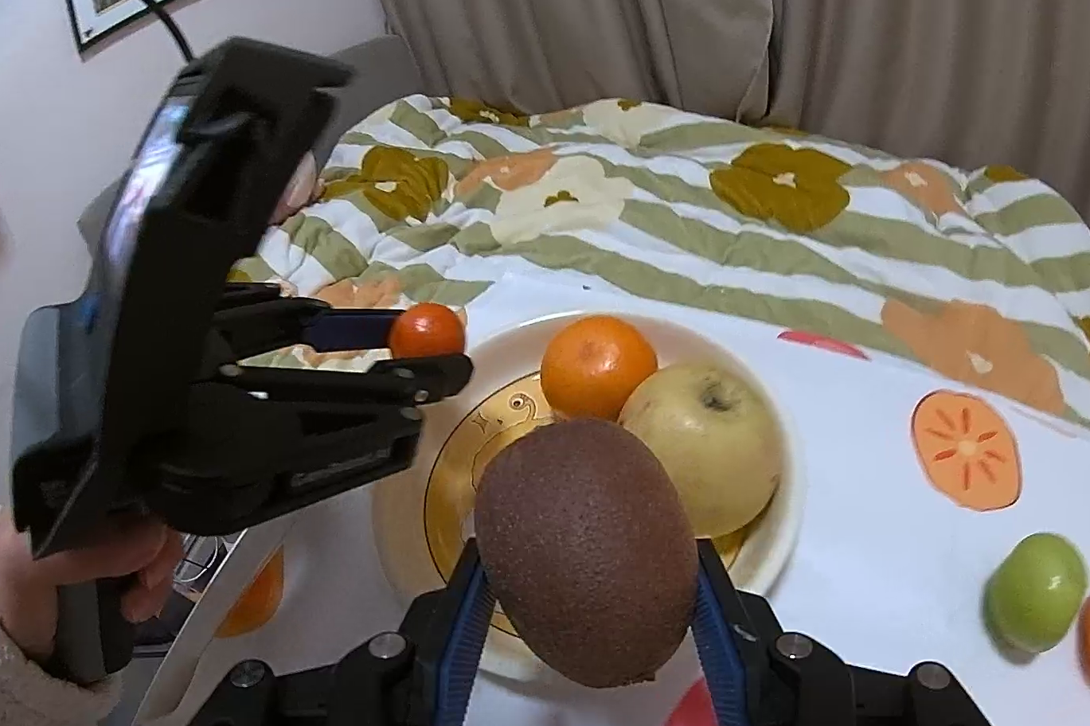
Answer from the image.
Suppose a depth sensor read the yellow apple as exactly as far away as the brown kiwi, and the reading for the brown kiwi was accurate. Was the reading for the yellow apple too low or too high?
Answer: too low
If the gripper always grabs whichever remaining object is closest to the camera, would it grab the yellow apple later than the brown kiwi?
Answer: yes
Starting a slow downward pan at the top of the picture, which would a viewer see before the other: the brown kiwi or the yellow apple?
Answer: the yellow apple
